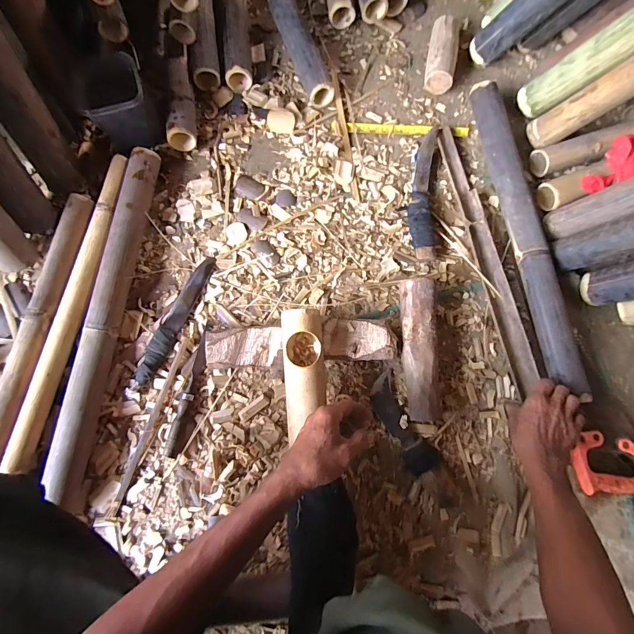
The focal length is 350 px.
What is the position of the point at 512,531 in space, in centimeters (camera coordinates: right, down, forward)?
(33.4, 36.6, 58.9)

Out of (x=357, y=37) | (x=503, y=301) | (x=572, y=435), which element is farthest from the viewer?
(x=357, y=37)

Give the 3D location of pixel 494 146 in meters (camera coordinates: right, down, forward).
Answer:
(0.356, -0.342, 0.694)

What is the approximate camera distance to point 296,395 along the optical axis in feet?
1.776

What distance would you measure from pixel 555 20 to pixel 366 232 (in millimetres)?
560

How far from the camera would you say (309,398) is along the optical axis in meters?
0.534

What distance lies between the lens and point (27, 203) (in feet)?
2.018

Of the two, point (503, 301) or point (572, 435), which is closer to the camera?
point (572, 435)

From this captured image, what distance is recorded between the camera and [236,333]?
1.956ft

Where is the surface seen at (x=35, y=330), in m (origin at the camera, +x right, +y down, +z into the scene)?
(-0.480, 0.022, 0.590)

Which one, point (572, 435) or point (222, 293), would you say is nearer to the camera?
point (572, 435)

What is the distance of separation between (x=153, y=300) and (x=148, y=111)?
37.8 cm

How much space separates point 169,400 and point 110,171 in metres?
0.450

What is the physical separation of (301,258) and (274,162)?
222 millimetres

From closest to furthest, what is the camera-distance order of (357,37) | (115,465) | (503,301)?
(115,465), (503,301), (357,37)

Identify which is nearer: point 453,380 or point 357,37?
point 453,380

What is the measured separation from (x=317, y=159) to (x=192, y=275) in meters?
0.348

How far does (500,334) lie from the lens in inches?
25.62

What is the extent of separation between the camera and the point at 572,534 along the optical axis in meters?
0.406

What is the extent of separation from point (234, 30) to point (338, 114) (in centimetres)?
26.7

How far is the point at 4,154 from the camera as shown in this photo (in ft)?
1.834

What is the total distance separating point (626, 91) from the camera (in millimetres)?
580

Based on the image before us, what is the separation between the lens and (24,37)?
0.578 m
